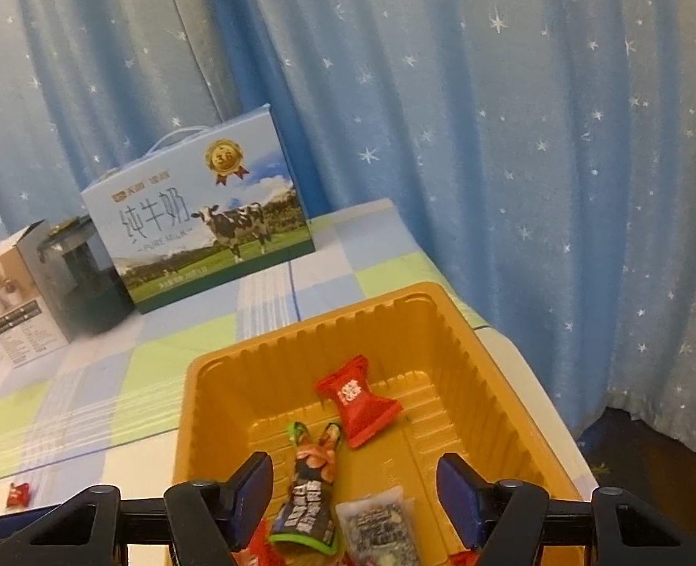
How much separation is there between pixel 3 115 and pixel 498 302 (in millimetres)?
1154

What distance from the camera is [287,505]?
27.3 centimetres

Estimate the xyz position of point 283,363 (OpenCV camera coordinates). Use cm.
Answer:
(-5.2, 6.4, 36.3)

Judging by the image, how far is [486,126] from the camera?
0.700 meters

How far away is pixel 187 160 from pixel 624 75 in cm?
71.2

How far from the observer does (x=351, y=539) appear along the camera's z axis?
235 mm

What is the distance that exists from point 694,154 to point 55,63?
1223 millimetres

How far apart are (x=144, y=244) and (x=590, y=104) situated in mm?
733

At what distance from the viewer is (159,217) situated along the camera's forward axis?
1.871ft

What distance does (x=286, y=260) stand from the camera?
2.052ft

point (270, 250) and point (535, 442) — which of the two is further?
point (270, 250)

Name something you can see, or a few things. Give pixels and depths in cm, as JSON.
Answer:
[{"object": "small red candy", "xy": [18, 494], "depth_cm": 34.3}, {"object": "speckled packet", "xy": [381, 532], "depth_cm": 23.4}, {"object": "orange plastic tray", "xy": [454, 334], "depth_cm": 30.9}, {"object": "red snack packet", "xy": [356, 398], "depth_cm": 33.1}]

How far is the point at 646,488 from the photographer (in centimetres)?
87.4

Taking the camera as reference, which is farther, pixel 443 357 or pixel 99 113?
pixel 99 113

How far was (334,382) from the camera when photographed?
0.353 m

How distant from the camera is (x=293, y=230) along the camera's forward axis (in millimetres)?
611

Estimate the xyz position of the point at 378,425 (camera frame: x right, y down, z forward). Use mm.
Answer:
(22, 103, 323)

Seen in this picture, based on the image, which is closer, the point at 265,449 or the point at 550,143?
the point at 265,449
